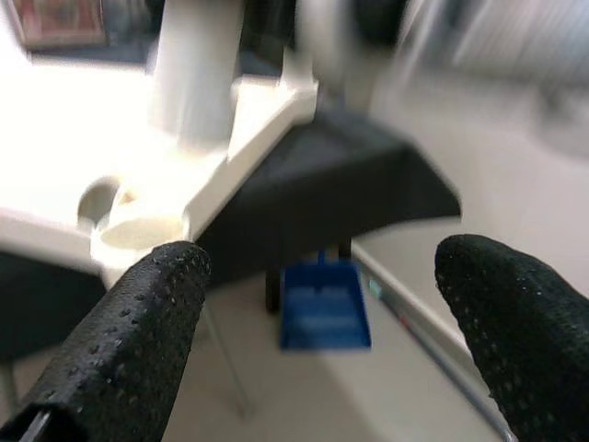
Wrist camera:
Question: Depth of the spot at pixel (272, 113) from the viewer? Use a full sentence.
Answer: The spot at pixel (272, 113) lies at roughly 0.456 m from the camera.

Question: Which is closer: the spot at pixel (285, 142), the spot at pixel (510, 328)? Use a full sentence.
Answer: In this photo, of the spot at pixel (285, 142) and the spot at pixel (510, 328), the one closer to the camera is the spot at pixel (510, 328).

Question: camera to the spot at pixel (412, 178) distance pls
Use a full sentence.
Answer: The camera depth at the spot at pixel (412, 178) is 0.465 m.

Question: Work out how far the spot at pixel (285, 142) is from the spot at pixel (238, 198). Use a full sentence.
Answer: The distance from the spot at pixel (285, 142) to the spot at pixel (238, 198) is 0.132 m.

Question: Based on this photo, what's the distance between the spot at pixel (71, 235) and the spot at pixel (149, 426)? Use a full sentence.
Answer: Going straight from the spot at pixel (71, 235) to the spot at pixel (149, 426) covers 0.237 m.

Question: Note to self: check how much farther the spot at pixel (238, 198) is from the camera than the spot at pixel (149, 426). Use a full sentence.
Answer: The difference in camera distance, the spot at pixel (238, 198) minus the spot at pixel (149, 426), is 0.302 m.

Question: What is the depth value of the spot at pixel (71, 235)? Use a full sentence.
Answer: In this image, the depth of the spot at pixel (71, 235) is roughly 0.260 m.

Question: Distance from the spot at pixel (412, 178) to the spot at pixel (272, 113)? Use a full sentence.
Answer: The distance of the spot at pixel (272, 113) from the spot at pixel (412, 178) is about 0.189 m.

